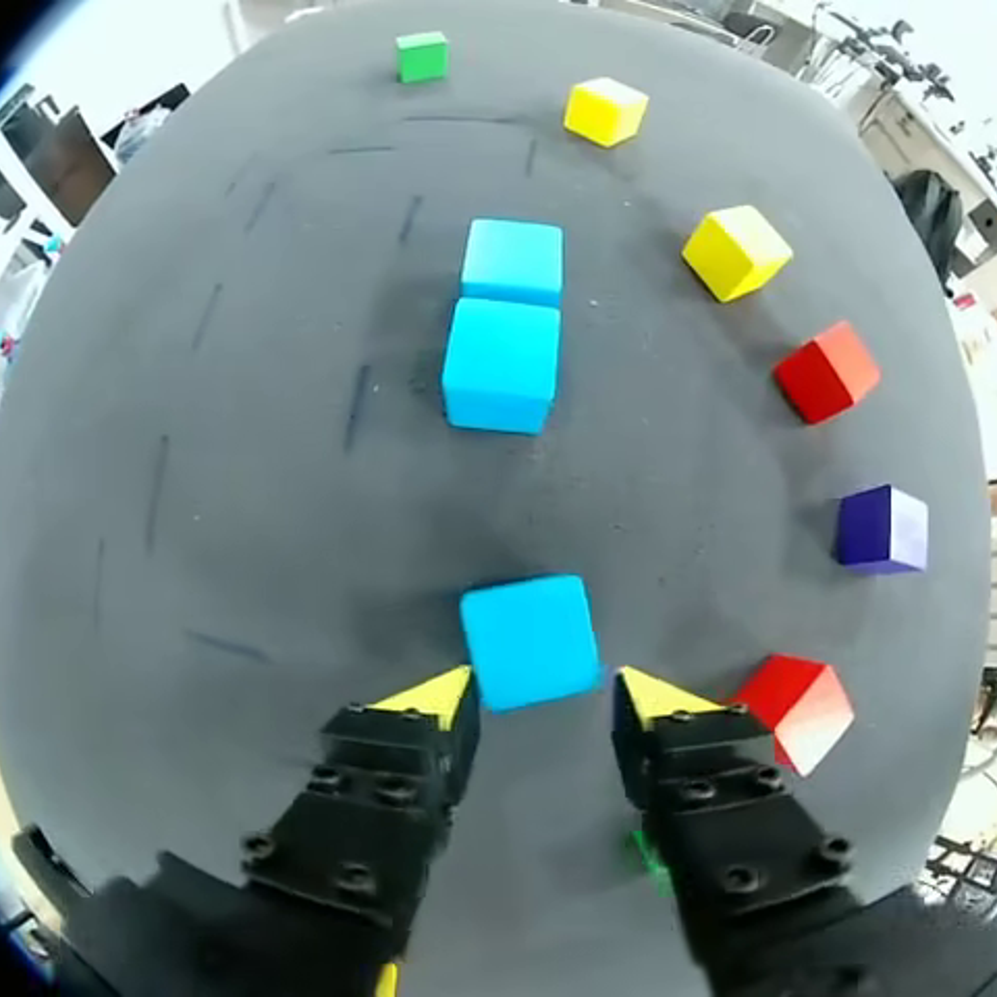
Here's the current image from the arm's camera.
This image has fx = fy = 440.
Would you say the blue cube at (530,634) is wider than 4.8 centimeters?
No
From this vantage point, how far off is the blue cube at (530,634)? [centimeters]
10.3 centimeters
